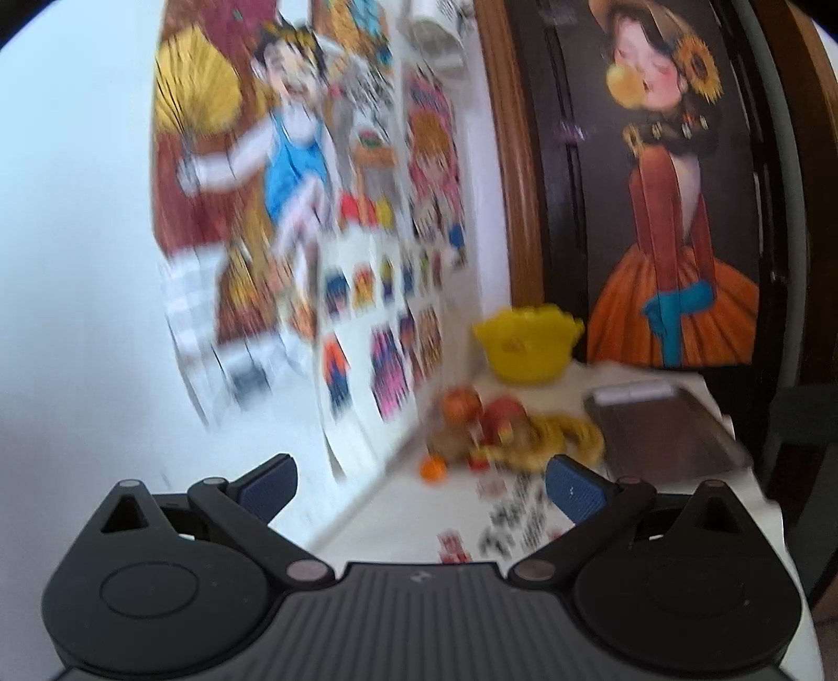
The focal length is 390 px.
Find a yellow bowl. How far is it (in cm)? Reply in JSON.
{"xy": [530, 353], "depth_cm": 69.1}
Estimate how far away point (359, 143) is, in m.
0.410
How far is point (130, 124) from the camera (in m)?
0.162
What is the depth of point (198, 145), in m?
0.218
